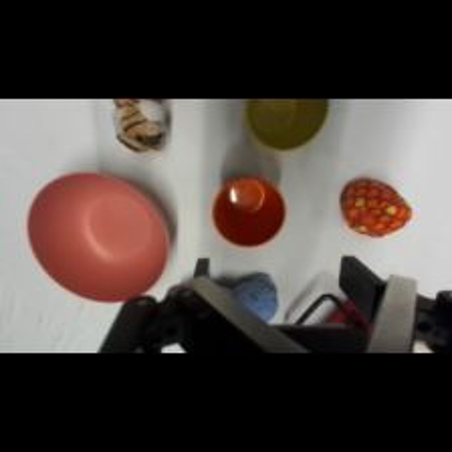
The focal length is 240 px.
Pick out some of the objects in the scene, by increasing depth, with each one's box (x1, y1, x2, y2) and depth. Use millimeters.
1. tiger plush toy: [113, 99, 167, 153]; 254 mm
2. orange patterned ball: [341, 180, 412, 238]; 285 mm
3. olive green bowl: [244, 99, 329, 151]; 296 mm
4. red object: [214, 178, 287, 248]; 332 mm
5. pink bowl: [28, 174, 170, 303]; 353 mm

